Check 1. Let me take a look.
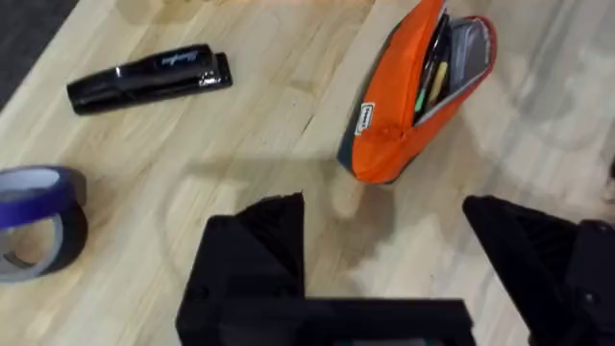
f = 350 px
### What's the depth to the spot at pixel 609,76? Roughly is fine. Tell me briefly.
The spot at pixel 609,76 sits about 0.48 metres away.

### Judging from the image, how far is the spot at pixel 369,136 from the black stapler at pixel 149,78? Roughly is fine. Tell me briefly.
They're about 0.24 metres apart.

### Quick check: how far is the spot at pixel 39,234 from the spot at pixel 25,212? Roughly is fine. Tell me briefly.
Approximately 0.09 metres.

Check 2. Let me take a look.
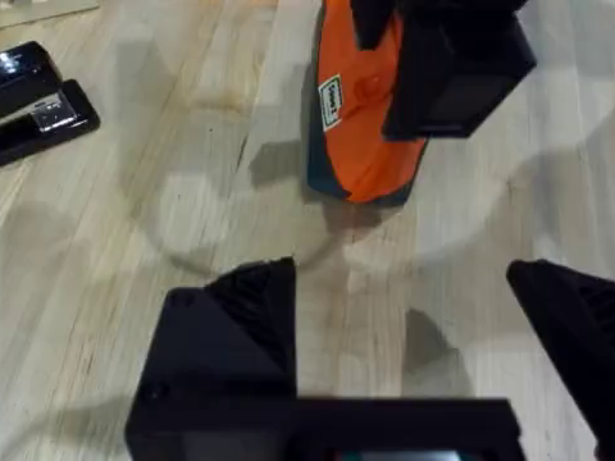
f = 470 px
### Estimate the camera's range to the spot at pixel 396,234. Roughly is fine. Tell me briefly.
0.34 metres.

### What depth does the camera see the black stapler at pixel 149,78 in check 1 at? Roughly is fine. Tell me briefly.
Roughly 0.37 metres from the viewpoint.

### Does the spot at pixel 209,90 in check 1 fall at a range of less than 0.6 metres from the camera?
Yes.

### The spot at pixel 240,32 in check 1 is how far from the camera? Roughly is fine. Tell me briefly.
It's roughly 0.44 metres from the lens.

